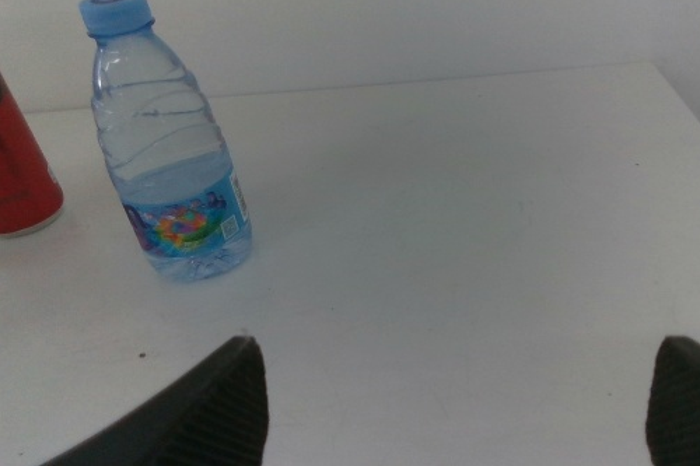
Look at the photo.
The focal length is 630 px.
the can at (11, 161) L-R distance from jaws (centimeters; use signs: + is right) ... -28.0
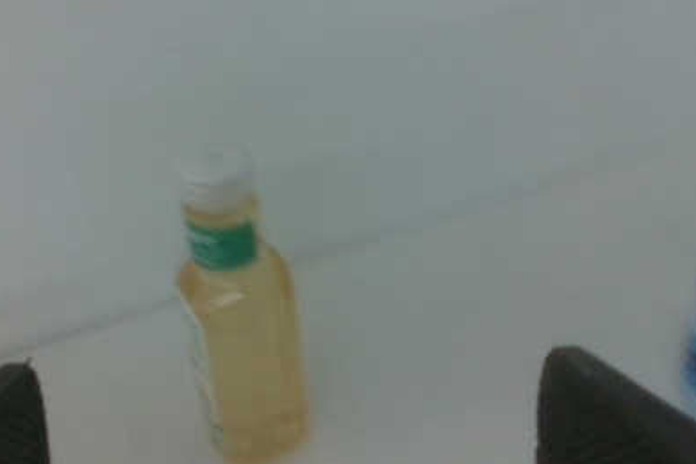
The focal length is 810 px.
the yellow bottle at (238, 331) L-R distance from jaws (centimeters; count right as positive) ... -1.9
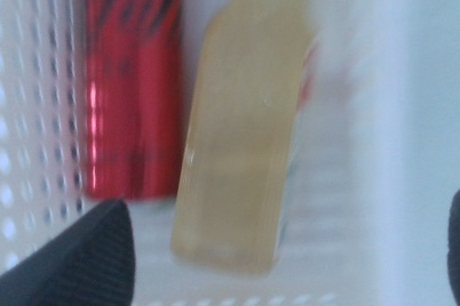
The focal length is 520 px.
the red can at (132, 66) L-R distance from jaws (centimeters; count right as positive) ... -7.3
